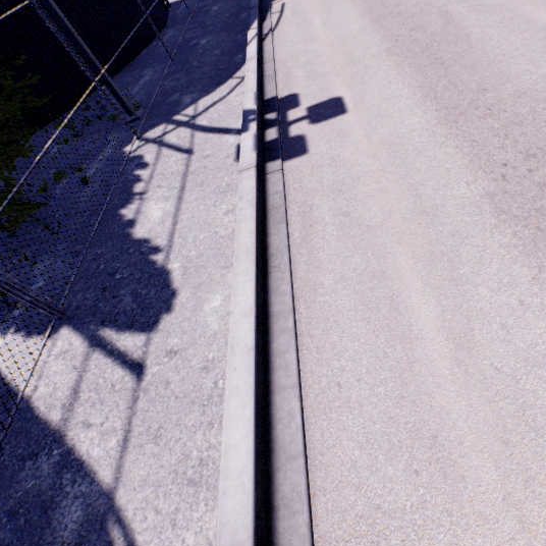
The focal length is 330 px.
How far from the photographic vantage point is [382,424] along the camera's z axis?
294 centimetres

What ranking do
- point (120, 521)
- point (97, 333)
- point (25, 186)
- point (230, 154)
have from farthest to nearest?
point (25, 186)
point (230, 154)
point (97, 333)
point (120, 521)

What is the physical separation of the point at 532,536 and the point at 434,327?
1619 mm

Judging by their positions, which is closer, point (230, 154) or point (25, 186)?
point (230, 154)

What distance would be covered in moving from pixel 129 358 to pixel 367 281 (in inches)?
135

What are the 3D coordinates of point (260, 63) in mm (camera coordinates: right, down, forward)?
(-334, -5790, 8776)

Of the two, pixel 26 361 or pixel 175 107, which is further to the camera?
pixel 175 107

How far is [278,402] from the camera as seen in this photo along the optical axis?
132 inches

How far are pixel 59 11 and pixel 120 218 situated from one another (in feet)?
18.0

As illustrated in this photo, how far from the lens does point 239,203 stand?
5.12 metres

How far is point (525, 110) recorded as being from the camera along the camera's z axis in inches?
171

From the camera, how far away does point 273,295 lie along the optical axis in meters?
4.13

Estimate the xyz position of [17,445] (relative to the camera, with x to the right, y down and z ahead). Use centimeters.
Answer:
(-308, 209, 428)

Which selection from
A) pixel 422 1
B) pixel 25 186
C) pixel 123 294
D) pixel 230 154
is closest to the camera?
pixel 123 294

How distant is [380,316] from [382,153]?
9.31ft

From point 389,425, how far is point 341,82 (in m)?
6.68

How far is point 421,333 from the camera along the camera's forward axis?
127 inches

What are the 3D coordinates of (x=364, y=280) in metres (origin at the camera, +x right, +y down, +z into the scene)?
(1.10, 0.08, 3.83)

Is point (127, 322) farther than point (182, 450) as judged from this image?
Yes

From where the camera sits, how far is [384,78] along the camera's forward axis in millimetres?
6185

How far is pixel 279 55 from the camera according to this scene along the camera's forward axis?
883 centimetres

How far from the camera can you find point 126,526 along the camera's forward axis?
3545 millimetres

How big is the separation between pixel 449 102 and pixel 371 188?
7.20 ft
